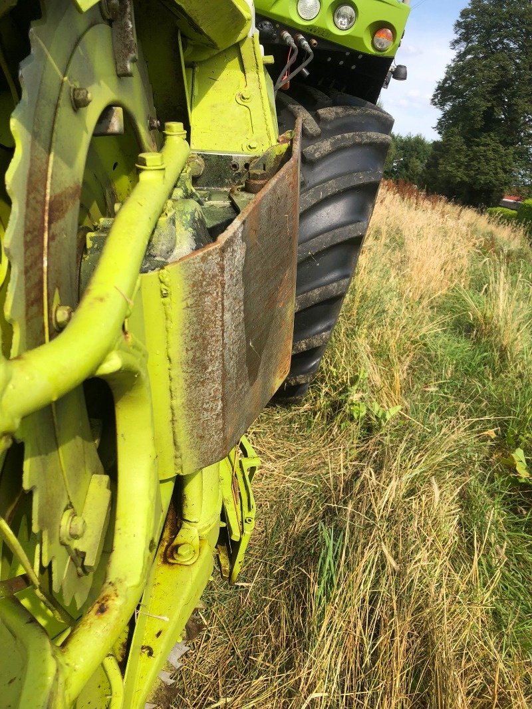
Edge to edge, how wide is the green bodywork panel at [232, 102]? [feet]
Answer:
1.0 ft
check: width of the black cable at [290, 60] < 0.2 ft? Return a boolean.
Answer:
true
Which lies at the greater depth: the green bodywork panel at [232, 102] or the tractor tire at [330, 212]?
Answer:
the tractor tire
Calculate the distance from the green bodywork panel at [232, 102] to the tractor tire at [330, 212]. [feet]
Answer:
2.0 ft
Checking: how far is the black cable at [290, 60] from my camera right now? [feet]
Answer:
9.2 ft
